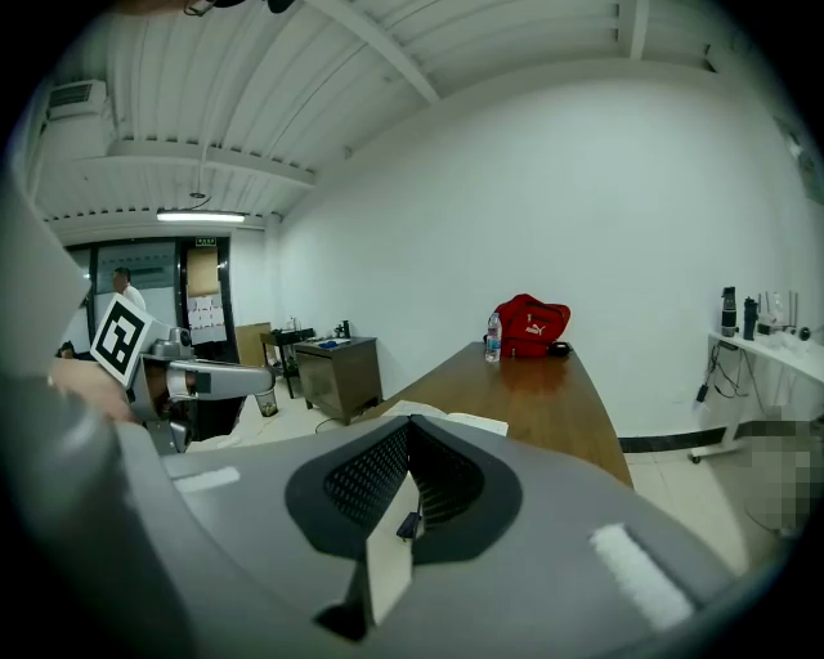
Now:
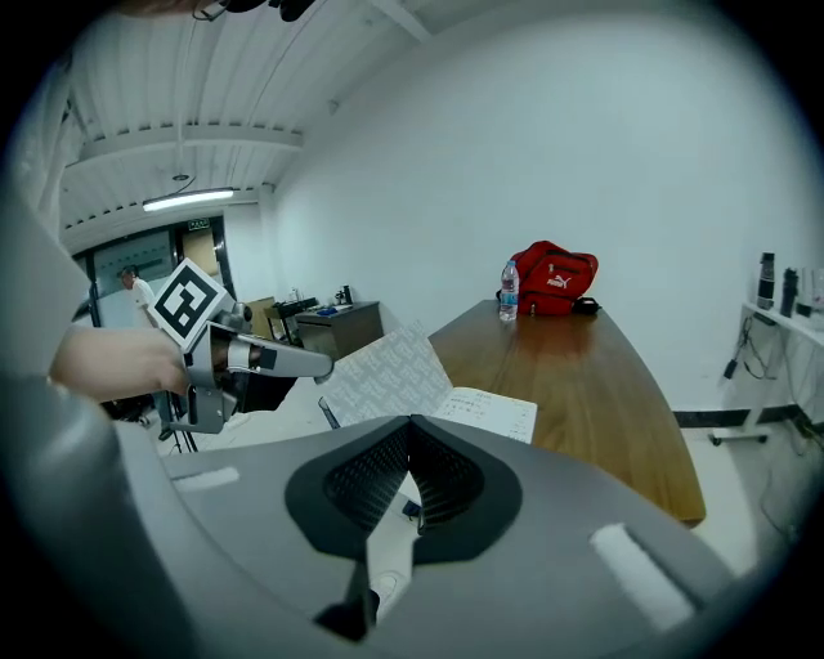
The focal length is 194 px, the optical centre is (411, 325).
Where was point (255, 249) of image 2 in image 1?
[257, 273]
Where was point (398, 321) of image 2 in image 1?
[394, 358]
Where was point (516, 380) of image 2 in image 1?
[496, 409]
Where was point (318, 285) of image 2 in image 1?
[317, 316]
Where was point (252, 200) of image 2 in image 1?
[260, 227]
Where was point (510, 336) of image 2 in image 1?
[493, 374]
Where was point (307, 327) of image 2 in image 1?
[305, 357]
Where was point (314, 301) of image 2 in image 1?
[312, 332]
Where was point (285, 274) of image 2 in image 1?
[284, 302]
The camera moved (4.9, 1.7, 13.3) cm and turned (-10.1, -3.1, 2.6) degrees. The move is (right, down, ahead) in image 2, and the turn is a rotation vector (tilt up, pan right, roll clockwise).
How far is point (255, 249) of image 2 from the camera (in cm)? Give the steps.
In image 1: (257, 273)
Lens distortion: too large to triangulate
Depth ≈ 273.8 cm
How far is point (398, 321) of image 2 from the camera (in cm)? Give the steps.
In image 1: (394, 358)
Lens distortion: small
With the camera's turn undone = (394, 358) rotated by (10.1, 3.1, -2.6) degrees = (405, 324)
Disparity in x = 405 - 398 = 7 px, too small to triangulate
Depth ≈ 154.9 cm
